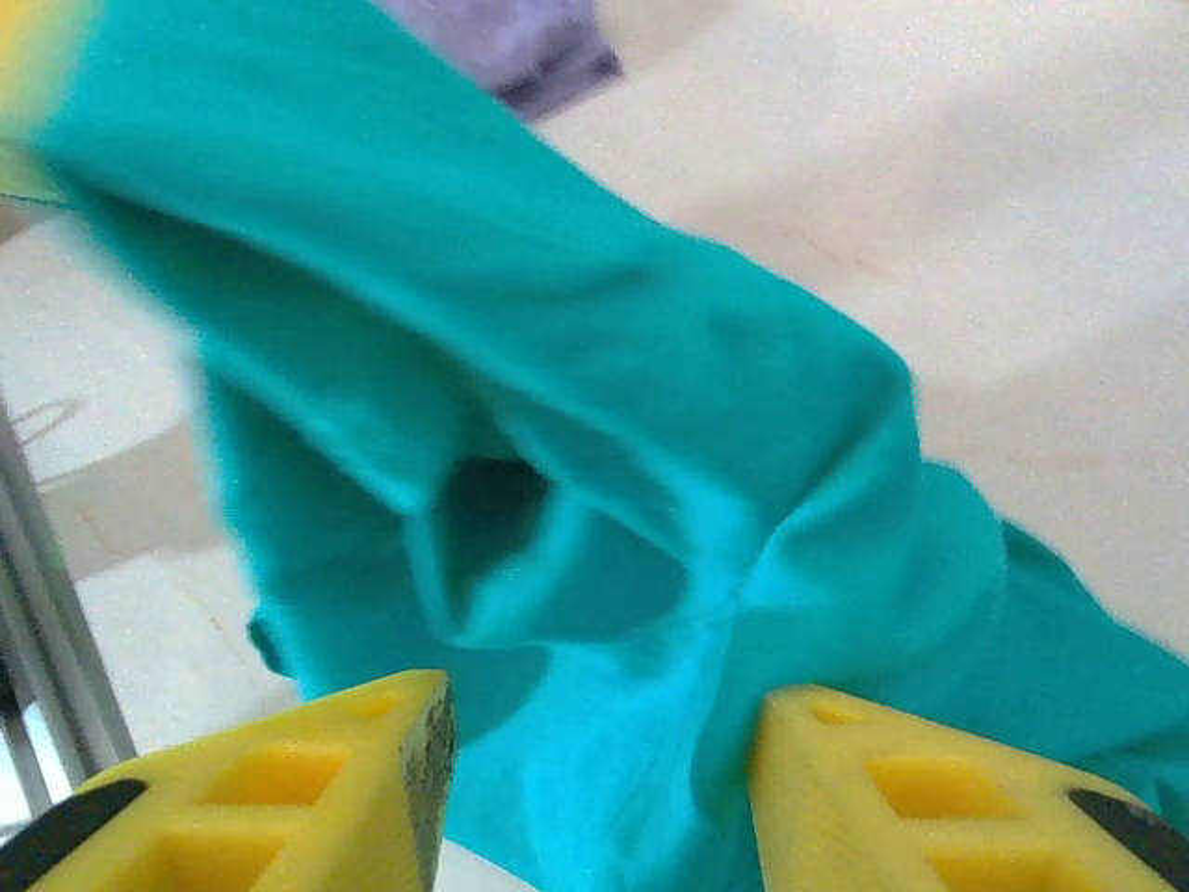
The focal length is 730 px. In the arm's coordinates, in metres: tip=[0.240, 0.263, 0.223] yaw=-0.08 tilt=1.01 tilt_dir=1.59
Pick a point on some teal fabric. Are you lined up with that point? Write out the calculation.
Teal fabric: at (543, 450)
Spot straight below the gripper: (679, 819)
Offset right in the picture ≈ -0.005 m
Offset up in the picture ≈ 0.031 m
Picture right, in the arm's axes = (cos(yaw), sin(yaw)) = (cos(-0.08), sin(-0.08)) = (0.997, -0.080)
Picture up, in the arm's axes = (-sin(yaw), cos(yaw)) = (0.080, 0.997)
Move = offset right · picture right + offset up · picture up = -0.005 · (0.997, -0.080) + 0.031 · (0.080, 0.997) = (-0.003, 0.031) m
New position = tip + move = (0.240, 0.263) + (-0.003, 0.031) = (0.237, 0.294) m
Distance to move = √((-0.003)² + 0.031²) = 0.031 m
Lined up (within 0.02 m)? 0.031 ≥ 0.02, so no
